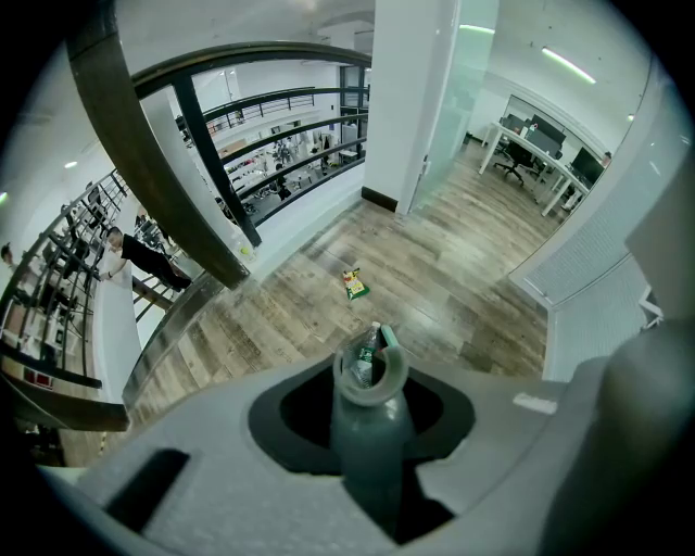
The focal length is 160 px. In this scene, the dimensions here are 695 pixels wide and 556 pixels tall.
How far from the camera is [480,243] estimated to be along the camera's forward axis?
3.475ft

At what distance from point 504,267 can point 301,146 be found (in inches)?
340.09

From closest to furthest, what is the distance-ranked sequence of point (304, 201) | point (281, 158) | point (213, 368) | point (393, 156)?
point (213, 368), point (393, 156), point (304, 201), point (281, 158)

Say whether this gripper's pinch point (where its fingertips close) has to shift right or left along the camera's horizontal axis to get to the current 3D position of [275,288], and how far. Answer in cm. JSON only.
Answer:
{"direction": "left", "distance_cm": 42.2}

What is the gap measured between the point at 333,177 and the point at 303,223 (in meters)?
0.455

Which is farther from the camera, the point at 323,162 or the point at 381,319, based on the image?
the point at 323,162

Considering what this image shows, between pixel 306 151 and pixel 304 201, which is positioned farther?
pixel 306 151

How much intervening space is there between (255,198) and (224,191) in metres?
4.903

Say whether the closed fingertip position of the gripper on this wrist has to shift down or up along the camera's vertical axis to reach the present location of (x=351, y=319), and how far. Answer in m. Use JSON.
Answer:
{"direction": "down", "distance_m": 0.157}

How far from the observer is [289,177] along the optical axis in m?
4.761

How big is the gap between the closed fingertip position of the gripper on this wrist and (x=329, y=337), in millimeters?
656

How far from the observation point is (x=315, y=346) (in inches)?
27.21

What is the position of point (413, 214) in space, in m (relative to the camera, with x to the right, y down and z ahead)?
(0.471, -0.474, 1.183)

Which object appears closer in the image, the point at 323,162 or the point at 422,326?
the point at 422,326

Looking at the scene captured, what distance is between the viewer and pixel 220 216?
67.7cm

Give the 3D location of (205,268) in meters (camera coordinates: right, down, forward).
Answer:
(-0.673, -0.032, 0.607)

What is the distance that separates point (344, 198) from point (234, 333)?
108.5 cm

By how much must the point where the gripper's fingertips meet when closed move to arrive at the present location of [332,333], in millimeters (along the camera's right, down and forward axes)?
(-96, 215, 614)

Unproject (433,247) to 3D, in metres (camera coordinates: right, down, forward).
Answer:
(0.539, -0.189, 1.011)

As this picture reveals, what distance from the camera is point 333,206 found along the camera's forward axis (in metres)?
1.058

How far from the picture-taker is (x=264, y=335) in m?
0.705

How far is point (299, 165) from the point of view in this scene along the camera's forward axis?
31.07 inches

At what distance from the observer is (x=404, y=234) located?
106.4 centimetres

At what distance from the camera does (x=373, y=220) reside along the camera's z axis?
1122mm

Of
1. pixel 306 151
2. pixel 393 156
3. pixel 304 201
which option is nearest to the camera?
pixel 393 156

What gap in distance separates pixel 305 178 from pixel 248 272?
519.0 centimetres

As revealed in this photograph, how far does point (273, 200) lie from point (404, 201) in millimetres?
4318
